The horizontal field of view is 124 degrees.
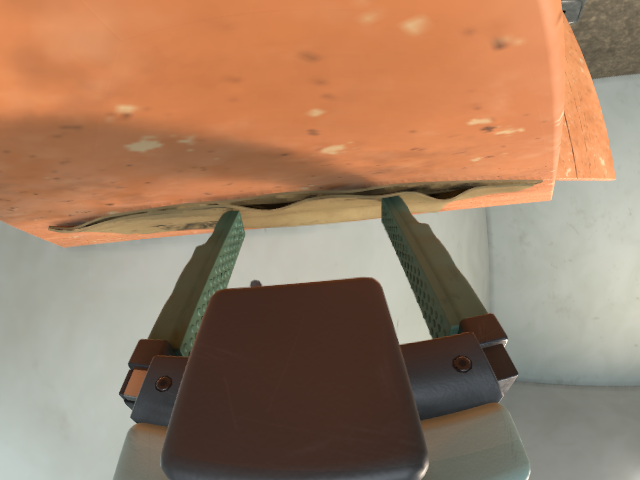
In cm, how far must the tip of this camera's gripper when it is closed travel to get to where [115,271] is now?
47.0

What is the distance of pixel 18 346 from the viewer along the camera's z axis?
0.292 metres

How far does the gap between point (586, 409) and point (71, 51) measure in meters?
2.819

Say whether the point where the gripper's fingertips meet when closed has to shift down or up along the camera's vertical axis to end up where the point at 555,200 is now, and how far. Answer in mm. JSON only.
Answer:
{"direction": "up", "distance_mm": 306}

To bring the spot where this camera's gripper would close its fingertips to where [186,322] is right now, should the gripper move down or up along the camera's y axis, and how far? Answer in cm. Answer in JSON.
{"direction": "down", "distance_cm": 4.2}

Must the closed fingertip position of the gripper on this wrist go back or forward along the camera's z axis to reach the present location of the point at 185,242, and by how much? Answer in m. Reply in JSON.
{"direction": "forward", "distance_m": 0.387}

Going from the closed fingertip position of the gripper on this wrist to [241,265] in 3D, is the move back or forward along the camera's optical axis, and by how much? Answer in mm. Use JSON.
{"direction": "forward", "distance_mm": 479}

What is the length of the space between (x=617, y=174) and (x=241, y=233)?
2.718 metres

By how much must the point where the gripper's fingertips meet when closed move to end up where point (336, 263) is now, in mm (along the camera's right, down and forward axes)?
(54, 84, 704)

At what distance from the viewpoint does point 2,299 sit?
0.282 metres

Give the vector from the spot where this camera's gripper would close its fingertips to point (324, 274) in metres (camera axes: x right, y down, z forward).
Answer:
(0.018, 0.112, 0.666)

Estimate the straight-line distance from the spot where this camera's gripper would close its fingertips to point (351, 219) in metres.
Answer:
0.116

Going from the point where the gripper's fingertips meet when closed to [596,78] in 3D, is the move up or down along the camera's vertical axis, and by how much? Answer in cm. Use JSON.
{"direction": "up", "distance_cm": 129.9}

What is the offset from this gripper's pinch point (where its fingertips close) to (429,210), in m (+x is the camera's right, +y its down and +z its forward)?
(0.117, -0.016, 0.118)

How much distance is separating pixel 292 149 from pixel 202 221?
0.582 ft

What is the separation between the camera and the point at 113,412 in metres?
0.403

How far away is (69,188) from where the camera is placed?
0.061 meters

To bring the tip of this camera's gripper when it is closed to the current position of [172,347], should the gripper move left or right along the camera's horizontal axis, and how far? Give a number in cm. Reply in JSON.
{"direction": "left", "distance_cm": 4.1}

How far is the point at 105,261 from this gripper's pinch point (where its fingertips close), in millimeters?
471

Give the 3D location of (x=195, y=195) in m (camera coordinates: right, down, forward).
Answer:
(-0.050, -0.018, 0.110)
